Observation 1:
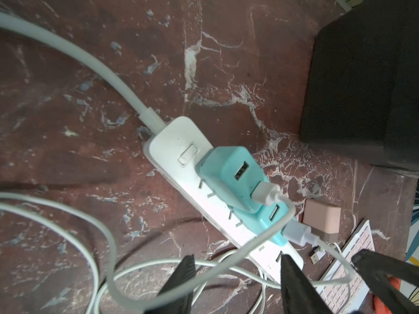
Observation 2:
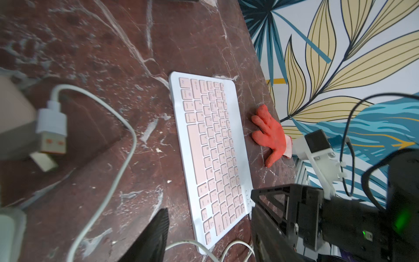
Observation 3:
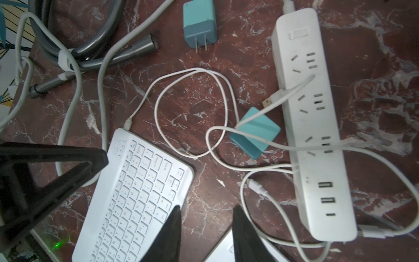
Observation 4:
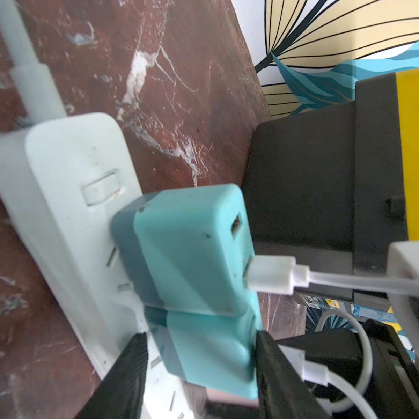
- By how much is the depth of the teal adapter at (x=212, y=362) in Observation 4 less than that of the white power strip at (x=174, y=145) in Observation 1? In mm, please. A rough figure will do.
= 45
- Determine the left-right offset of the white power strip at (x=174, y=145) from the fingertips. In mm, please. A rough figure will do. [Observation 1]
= left: 47
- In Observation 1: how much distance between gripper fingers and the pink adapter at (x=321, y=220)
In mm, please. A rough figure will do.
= 177
